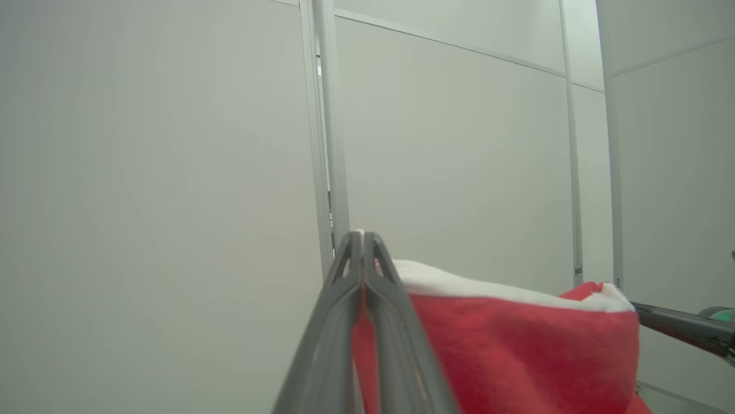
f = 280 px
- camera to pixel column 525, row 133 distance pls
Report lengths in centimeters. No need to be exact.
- About 95 centimetres
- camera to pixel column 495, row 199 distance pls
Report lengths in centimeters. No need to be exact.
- About 88 centimetres
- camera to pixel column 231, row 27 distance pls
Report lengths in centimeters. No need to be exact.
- About 51 centimetres
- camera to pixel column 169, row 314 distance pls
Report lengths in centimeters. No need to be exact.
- About 46 centimetres
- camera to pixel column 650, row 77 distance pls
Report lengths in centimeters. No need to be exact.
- About 97 centimetres
